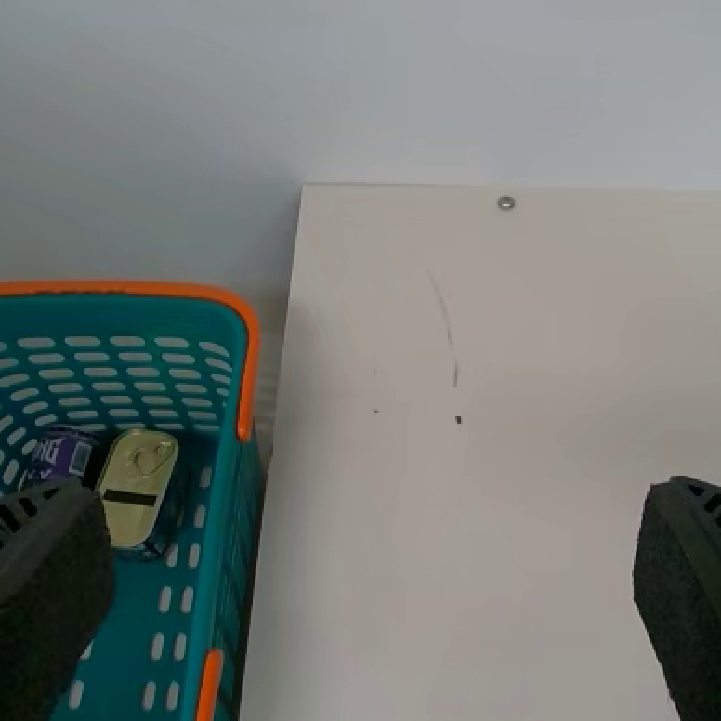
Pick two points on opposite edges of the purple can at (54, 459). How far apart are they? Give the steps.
Actual size ≈ 4.6 cm
Edge pixels: (33, 451), (85, 472)
Apparent size = √((85 − 33)² + (472 − 451)²) = 56 px
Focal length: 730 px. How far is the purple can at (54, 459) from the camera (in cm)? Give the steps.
Distance = focal length × actual size / apparent size = 730 × 4.6 / 56 = 60.0 cm
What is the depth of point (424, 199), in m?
0.60
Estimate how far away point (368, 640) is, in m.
0.44
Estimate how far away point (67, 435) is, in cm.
59.0
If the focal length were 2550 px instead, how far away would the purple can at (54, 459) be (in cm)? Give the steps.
Distance = focal length × actual size / apparent size = 2550 × 4.6 / 56 = 209.5 cm
